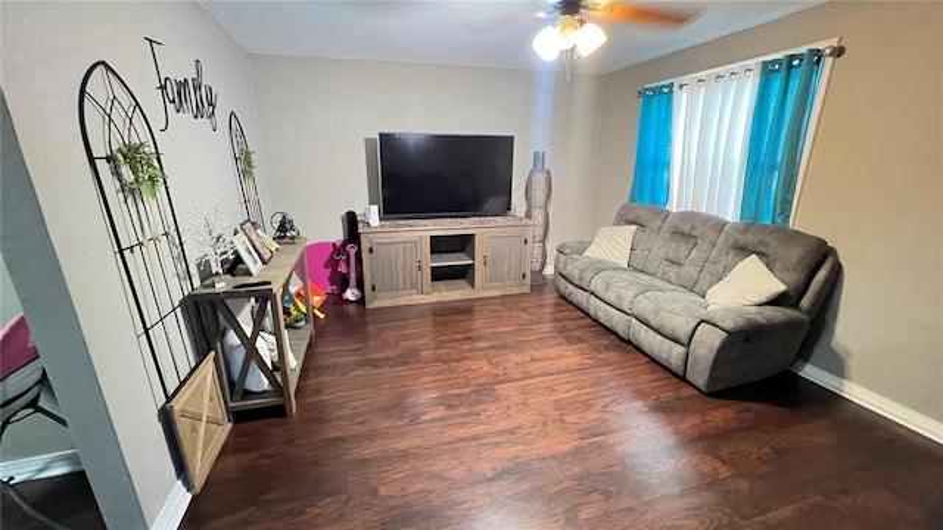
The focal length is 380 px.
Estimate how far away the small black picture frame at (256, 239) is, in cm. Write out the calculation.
Edge pixels: (244, 220), (269, 261)
Actual size ≈ 29.6 cm
Apparent size = √((269 - 244)² + (261 - 220)²) = 48 px
Depth = focal length × actual size / apparent size = 380 × 29.6 / 48 = 234.3 cm
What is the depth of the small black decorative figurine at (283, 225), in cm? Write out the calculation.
Edge pixels: (271, 228), (298, 228)
Actual size ≈ 21.3 cm
Apparent size = 298 - 271 = 27 px
Depth = focal length × actual size / apparent size = 380 × 21.3 / 27 = 299.8 cm
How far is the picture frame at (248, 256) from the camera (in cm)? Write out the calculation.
Edge pixels: (235, 234), (259, 272)
Actual size ≈ 24.6 cm
Apparent size = √((259 - 235)² + (272 - 234)²) = 45 px
Depth = focal length × actual size / apparent size = 380 × 24.6 / 45 = 207.7 cm
